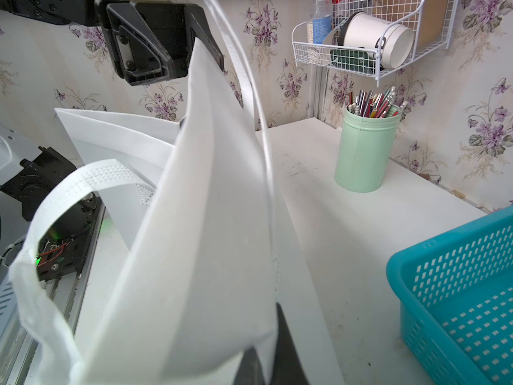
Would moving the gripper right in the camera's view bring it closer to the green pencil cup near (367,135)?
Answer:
Yes.
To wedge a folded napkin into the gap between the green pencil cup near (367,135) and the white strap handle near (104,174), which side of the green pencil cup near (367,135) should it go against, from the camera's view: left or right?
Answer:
Left.
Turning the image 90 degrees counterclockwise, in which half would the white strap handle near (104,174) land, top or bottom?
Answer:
Bottom.
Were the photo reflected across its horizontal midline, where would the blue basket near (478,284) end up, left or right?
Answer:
Right.
